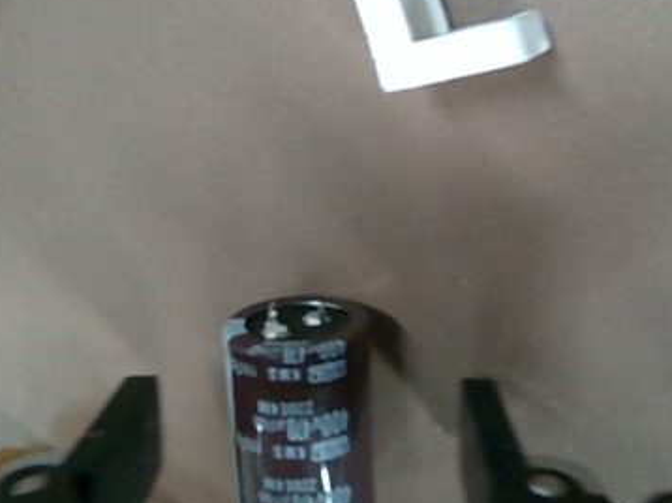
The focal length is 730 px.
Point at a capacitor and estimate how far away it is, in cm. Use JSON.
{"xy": [297, 423], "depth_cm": 14.0}
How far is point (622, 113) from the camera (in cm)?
13.8
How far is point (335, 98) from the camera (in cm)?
15.4
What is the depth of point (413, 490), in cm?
16.6
